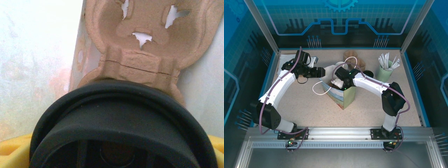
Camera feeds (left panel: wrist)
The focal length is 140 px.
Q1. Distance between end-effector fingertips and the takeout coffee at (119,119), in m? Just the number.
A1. 0.043

